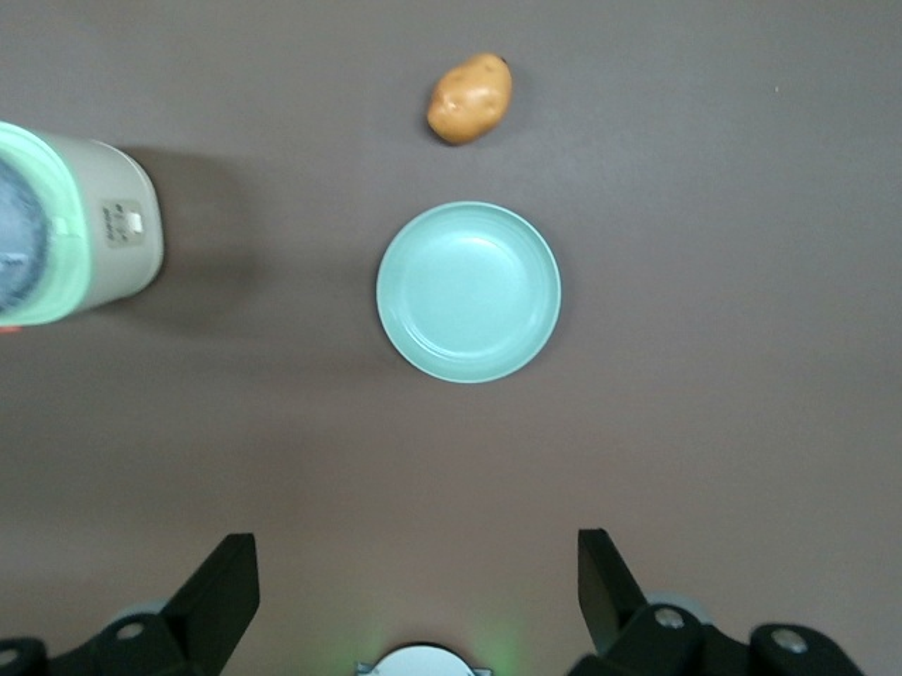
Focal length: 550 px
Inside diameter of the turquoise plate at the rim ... 0.183 metres
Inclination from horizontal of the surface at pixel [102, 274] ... 86°
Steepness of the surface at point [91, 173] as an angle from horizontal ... 85°
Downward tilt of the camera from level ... 76°
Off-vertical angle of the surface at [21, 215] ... 71°
